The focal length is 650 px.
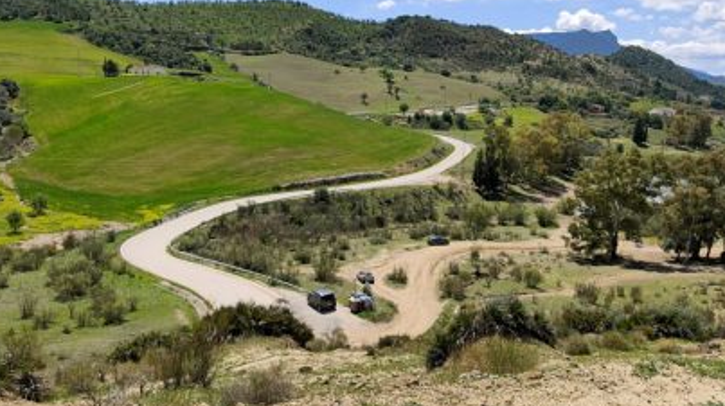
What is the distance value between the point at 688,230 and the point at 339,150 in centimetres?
4014

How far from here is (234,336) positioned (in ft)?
66.5

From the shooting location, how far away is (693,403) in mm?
9729

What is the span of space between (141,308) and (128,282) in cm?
519

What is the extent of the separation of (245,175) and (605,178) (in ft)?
119

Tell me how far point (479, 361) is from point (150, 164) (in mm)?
66104

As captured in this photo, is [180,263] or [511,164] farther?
[511,164]

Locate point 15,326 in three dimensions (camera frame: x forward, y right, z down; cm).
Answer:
(2356, -1246, 441)

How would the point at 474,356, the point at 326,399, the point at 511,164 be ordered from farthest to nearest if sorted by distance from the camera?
the point at 511,164 > the point at 474,356 > the point at 326,399

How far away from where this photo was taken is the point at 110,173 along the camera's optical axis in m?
70.1

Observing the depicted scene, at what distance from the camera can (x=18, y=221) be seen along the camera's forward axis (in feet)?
154

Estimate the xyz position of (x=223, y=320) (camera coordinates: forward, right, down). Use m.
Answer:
(20.48, -4.33, 3.67)

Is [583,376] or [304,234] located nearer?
[583,376]

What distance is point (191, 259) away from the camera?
131ft

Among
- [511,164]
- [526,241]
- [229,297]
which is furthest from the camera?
[511,164]

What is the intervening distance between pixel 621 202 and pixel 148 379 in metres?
46.2

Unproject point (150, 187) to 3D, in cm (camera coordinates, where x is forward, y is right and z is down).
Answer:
(6707, -2182, -159)

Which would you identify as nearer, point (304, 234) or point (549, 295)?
point (549, 295)

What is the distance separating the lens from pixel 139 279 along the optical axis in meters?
33.5

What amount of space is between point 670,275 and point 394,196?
1130 inches

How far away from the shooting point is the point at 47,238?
151 ft

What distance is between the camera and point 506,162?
77705mm

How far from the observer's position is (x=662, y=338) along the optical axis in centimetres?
1706
